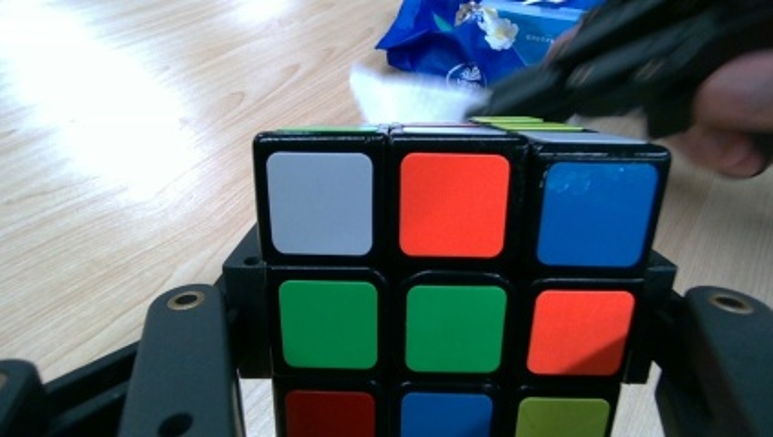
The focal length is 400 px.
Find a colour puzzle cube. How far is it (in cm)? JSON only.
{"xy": [454, 235], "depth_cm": 6.7}
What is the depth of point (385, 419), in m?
0.076
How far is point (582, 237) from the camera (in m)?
0.065
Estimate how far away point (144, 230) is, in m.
0.192
